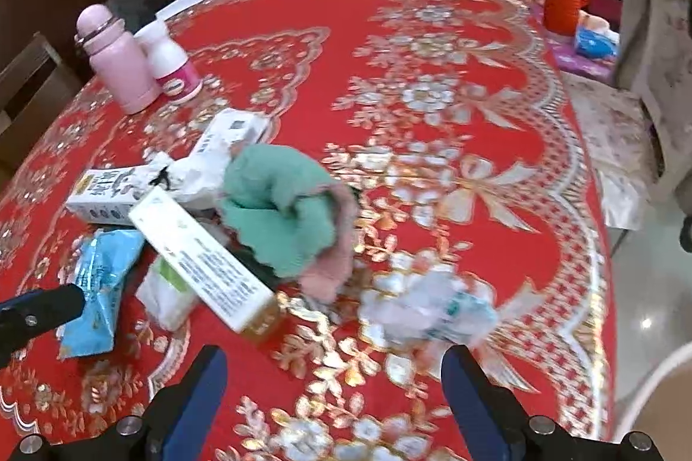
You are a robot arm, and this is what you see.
Query: Need depth of the green cloth at (277, 176) from the camera. Tell me briefly.
Result: It's 8.2 in away.
Query: For a 5 in opening, is the green cloth at (277, 176) narrow enough? True or false?
Result: True
